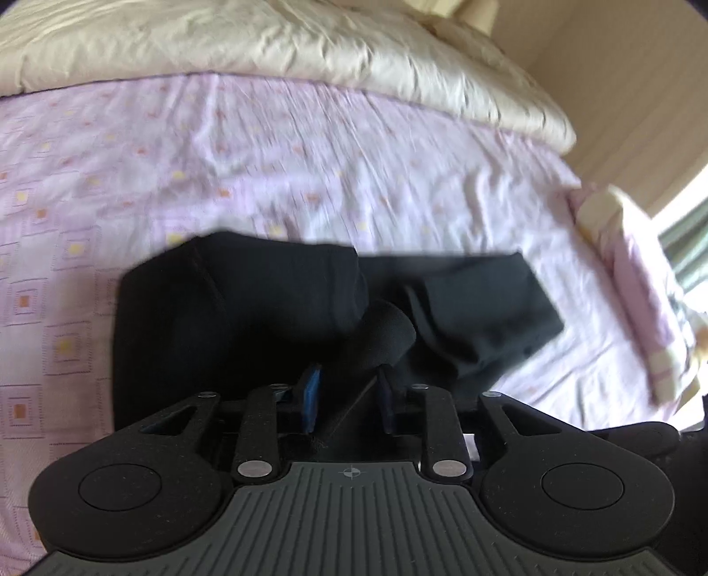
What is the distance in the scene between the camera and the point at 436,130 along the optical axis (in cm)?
54.1

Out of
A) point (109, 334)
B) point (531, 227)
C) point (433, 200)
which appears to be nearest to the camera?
point (109, 334)

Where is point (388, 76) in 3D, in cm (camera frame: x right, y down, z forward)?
(6.7, -38.5, 48.2)

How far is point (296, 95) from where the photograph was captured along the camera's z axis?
0.425 m

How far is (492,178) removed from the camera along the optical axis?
0.514 m

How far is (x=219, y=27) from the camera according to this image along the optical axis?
334 mm

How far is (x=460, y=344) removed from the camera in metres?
0.263

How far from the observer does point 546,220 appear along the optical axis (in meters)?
0.523

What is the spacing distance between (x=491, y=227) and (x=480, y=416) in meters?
0.392

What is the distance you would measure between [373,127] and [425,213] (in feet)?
0.588

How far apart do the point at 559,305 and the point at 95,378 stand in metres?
0.518

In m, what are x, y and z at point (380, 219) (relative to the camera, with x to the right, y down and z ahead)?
(0.030, -0.079, 0.332)

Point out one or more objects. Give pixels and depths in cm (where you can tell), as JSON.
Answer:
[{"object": "window", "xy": [692, 193]}, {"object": "cream duvet", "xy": [288, 40], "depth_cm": 38.0}, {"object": "pink patterned bed sheet", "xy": [265, 168], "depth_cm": 30.7}]

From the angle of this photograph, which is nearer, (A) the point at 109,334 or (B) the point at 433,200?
(A) the point at 109,334

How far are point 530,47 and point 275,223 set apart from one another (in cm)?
232.4

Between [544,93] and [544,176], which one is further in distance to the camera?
[544,93]

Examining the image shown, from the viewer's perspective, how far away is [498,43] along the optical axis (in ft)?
4.640

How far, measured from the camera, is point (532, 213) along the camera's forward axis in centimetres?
51.0
